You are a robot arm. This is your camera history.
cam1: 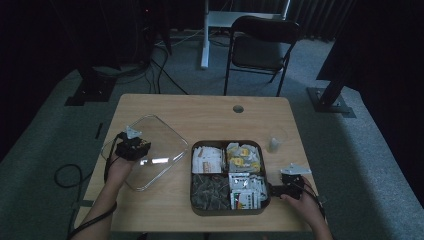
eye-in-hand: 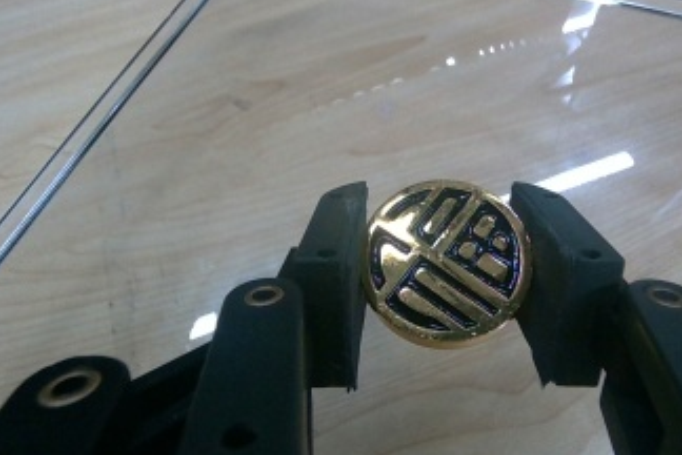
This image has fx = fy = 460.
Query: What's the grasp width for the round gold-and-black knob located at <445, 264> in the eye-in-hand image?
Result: 3.3 cm.
